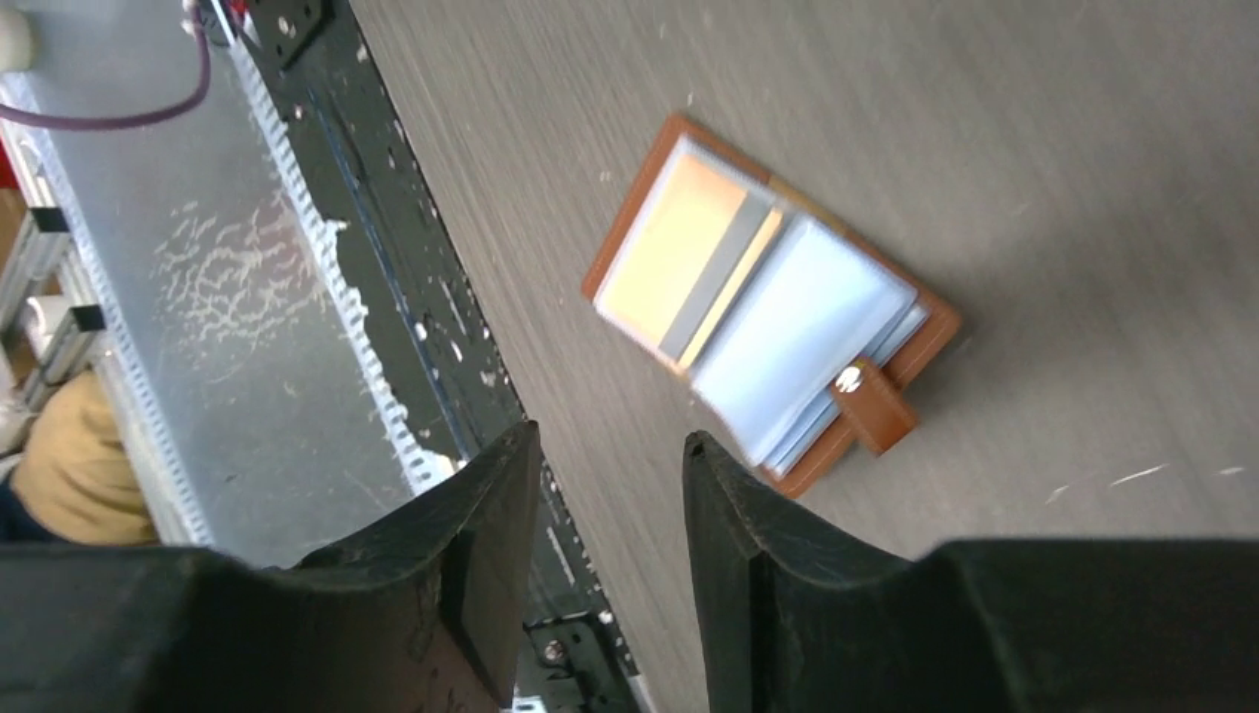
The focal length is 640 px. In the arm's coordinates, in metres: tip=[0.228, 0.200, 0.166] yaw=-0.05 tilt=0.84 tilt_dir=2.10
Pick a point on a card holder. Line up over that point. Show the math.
Card holder: at (705, 233)
Spot straight below the gripper: (792, 348)
Error right in the picture ≈ -0.043 m
Error up in the picture ≈ 0.047 m
Picture right, in the arm's axes = (cos(yaw), sin(yaw)) = (cos(-0.05), sin(-0.05)) = (0.999, -0.050)
Picture up, in the arm's axes = (-sin(yaw), cos(yaw)) = (0.050, 0.999)
Move = error right × picture right + error up × picture up = -0.043 × (0.999, -0.050) + 0.047 × (0.050, 0.999) = (-0.041, 0.049) m
New position = tip + move = (0.228, 0.200) + (-0.041, 0.049) = (0.187, 0.249) m
Length of the move = √((-0.041)² + 0.049²) = 0.064 m
Lined up already (within 0.02 m)? 0.064 ≥ 0.02, so no
